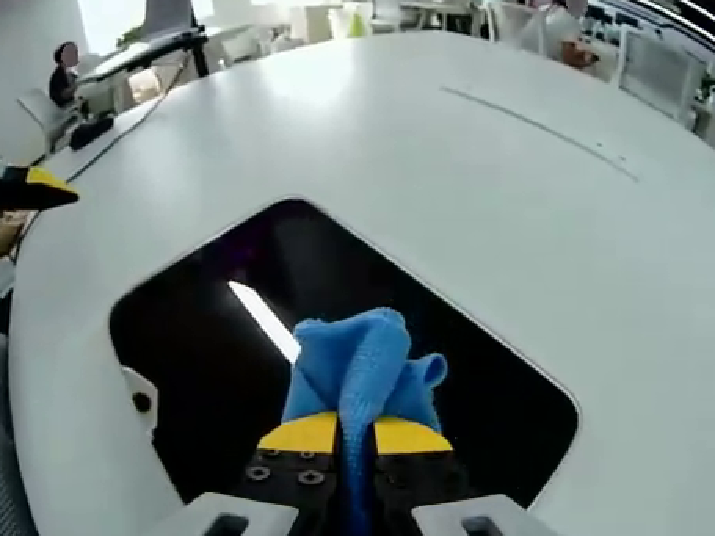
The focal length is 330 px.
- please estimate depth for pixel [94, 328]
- Pixel [94, 328] sits about 16.3 cm away.
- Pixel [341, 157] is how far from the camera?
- Roughly 27.4 cm from the viewpoint.
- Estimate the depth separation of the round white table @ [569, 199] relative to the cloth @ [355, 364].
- Looks like 11.7 cm.
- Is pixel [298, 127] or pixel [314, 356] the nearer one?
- That's pixel [314, 356].
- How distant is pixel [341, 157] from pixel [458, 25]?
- I'd say 438.7 cm.
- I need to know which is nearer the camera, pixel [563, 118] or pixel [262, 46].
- Closer: pixel [563, 118]
